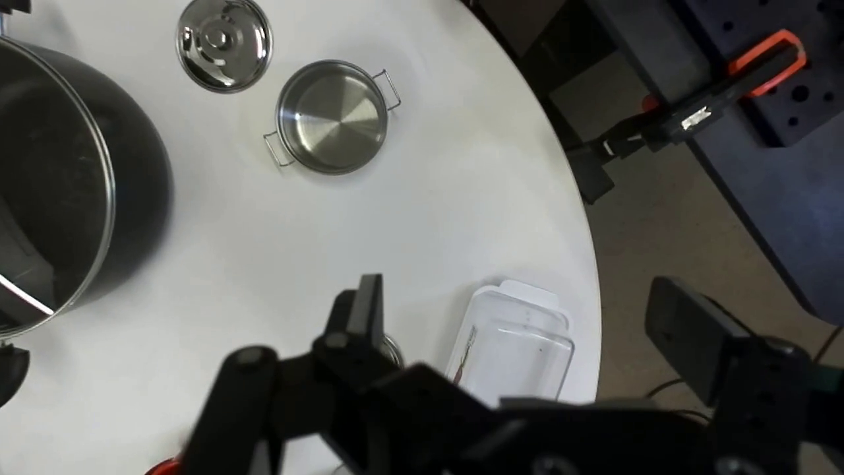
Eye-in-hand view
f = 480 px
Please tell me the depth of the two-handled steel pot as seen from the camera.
About 45.5 cm.

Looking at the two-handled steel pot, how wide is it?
About 10.2 cm.

